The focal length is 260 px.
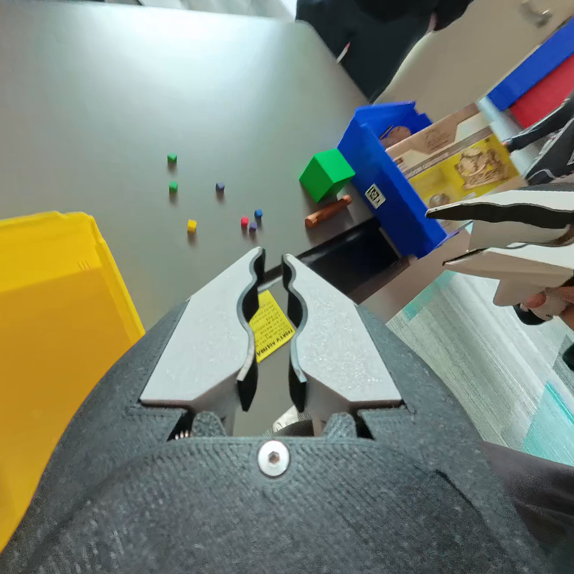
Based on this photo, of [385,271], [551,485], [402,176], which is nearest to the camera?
[551,485]

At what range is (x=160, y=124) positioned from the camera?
1.361 ft

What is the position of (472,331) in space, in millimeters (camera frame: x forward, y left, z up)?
(1696, -1164, -280)

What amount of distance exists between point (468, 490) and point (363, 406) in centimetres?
2.3

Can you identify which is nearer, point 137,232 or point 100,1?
point 137,232

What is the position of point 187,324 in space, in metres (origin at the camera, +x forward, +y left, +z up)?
(0.086, 0.034, -0.012)

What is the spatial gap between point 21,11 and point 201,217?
0.430m

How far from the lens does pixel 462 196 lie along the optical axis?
480 mm

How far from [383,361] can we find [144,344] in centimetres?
7.1

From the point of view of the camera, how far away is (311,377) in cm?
7.1

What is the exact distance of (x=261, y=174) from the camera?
466 mm

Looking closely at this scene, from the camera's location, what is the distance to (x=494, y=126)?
3.107 m

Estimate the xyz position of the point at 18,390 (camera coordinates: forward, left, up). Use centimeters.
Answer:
(24.6, 26.2, -10.0)

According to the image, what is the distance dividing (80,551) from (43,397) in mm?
308

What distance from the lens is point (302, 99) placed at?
1.933 feet

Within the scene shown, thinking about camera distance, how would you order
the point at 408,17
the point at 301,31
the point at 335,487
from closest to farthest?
the point at 335,487 → the point at 408,17 → the point at 301,31

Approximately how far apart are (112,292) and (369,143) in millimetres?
482

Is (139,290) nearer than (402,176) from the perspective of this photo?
Yes

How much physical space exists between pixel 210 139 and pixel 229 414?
19.18 inches

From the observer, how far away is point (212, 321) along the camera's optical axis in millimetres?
87

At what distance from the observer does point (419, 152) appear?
483mm

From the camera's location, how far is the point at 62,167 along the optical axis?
1.087ft

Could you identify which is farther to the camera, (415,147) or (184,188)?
(415,147)
